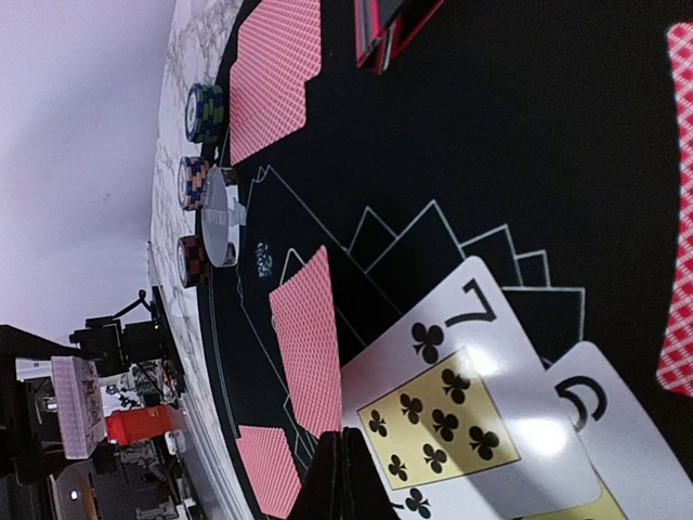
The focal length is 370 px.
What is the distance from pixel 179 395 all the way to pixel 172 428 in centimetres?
35.3

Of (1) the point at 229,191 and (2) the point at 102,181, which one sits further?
(2) the point at 102,181

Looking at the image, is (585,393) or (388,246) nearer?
(585,393)

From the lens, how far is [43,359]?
0.649 feet

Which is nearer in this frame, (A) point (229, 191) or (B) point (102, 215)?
(A) point (229, 191)

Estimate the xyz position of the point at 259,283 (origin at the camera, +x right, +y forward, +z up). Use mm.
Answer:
(-39, 184, -13)

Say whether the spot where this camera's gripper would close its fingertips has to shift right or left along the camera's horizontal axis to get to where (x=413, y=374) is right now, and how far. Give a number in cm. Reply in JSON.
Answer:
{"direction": "right", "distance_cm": 2.0}

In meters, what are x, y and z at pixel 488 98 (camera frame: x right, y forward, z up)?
(0.033, 0.072, 0.035)

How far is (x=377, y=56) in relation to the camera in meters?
0.096

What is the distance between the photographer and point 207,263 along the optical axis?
0.262m

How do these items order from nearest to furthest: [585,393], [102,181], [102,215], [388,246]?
[585,393] < [388,246] < [102,181] < [102,215]

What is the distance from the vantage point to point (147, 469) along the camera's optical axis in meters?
2.749

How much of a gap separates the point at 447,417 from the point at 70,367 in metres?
0.209

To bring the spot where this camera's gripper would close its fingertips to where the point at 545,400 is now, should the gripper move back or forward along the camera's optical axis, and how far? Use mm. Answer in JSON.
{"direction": "back", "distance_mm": 27}

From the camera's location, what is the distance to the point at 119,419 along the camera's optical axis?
754 mm

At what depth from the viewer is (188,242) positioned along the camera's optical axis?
0.262 metres

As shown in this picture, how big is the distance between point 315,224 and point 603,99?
102 mm

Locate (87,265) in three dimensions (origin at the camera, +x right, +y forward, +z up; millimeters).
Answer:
(-510, 644, -18)

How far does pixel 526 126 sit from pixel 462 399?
65 millimetres

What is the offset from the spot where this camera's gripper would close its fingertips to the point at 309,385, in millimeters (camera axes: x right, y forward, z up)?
(-13, 51, 0)

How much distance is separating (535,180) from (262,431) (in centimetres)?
20.4

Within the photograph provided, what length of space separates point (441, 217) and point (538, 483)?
6.8 centimetres

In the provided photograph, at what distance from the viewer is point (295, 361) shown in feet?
0.508

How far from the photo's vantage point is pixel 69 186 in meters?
0.525

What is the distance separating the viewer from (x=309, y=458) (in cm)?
15.9

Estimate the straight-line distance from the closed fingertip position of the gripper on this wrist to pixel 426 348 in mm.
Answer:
36

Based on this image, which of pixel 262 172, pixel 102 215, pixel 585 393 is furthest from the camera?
pixel 102 215
